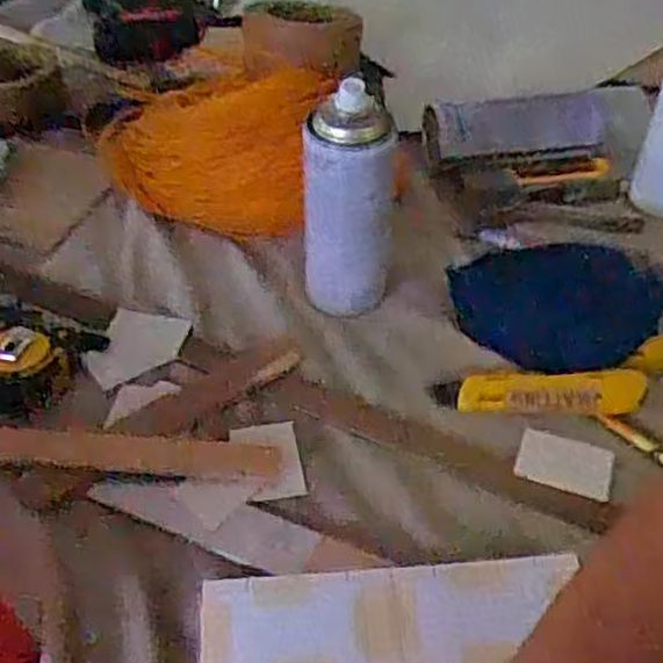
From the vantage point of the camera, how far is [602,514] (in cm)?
54.5

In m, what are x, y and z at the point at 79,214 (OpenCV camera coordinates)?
(-0.227, -0.105, 0.763)

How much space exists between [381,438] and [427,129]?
0.352 meters

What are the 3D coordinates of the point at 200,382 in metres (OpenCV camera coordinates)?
(-0.097, 0.038, 0.623)

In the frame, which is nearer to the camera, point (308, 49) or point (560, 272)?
point (560, 272)

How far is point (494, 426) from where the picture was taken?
0.596 m

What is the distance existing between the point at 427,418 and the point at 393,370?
0.054 metres

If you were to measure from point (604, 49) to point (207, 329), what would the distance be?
2.449 feet

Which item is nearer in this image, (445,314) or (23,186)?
(445,314)

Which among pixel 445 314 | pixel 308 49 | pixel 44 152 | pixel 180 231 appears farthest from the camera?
pixel 308 49

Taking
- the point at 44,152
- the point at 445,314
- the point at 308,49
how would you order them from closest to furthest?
1. the point at 445,314
2. the point at 44,152
3. the point at 308,49

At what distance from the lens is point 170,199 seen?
751mm

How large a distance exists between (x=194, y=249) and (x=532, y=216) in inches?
11.97

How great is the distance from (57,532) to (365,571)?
19.2 centimetres

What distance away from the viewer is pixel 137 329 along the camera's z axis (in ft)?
2.161

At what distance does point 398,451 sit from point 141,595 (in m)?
0.193

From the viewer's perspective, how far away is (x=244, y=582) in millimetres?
498

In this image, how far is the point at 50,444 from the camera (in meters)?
0.561

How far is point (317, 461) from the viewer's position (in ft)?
1.873

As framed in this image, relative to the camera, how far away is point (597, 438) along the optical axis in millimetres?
583

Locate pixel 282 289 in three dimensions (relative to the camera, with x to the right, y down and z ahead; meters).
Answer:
(-0.040, -0.034, 0.692)

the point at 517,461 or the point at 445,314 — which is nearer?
the point at 517,461

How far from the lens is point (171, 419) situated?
59.1 cm
